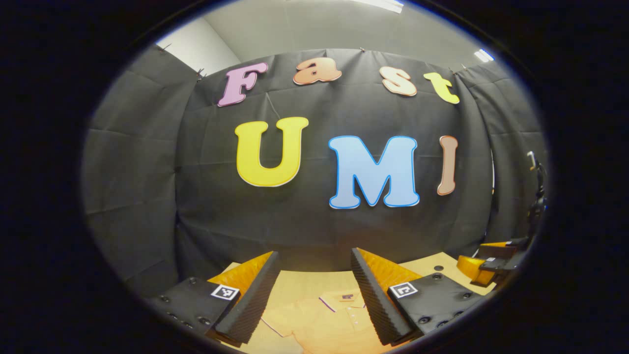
(1) Tell me which of the spot at pixel (420, 125) and the spot at pixel (233, 151) sits nearer to the lens. Answer in a sentence.
Solution: The nearer one is the spot at pixel (420, 125).
(2) How far away does the spot at pixel (275, 297) sit from the point where this was shot? [millimeters] Answer in a sentence.
Solution: It's 438 millimeters away.
(3) Where along the depth axis is the spot at pixel (347, 106), counting from the camera? [millimeters] Answer in a sentence.
Solution: The depth is 580 millimeters.
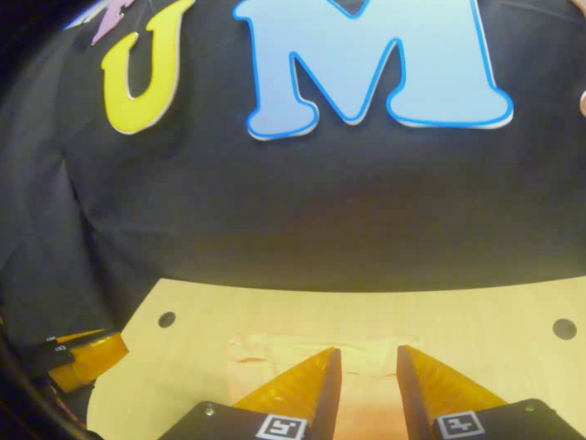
(4) Tell me which of the spot at pixel (512, 399) and the spot at pixel (388, 259) sits nearer to the lens. Answer in a sentence.
Solution: The nearer one is the spot at pixel (512, 399).
(5) How far away does the spot at pixel (538, 253) sit from the point where this was shot? [millimeters] Answer in a sentence.
Solution: It's 355 millimeters away.
(6) Where along the depth axis is the spot at pixel (330, 233), counting from the camera? [millimeters] Answer in a sentence.
Solution: The depth is 479 millimeters.
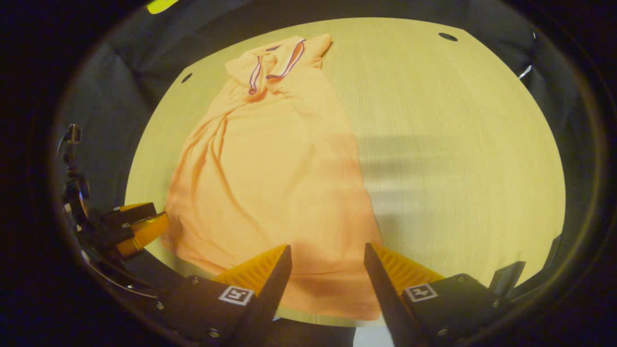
(7) Tell me which of the spot at pixel (452, 194) and the spot at pixel (329, 63) sits nearer to the lens. Answer in a sentence.
Solution: The nearer one is the spot at pixel (452, 194).
(8) How far away does the spot at pixel (255, 85) sit from the point where this was shot? [millimeters] Answer in a sentence.
Solution: It's 255 millimeters away.
(9) Where along the depth axis is the spot at pixel (328, 295), counting from the camera? [millimeters] Answer in a sentence.
Solution: The depth is 146 millimeters.
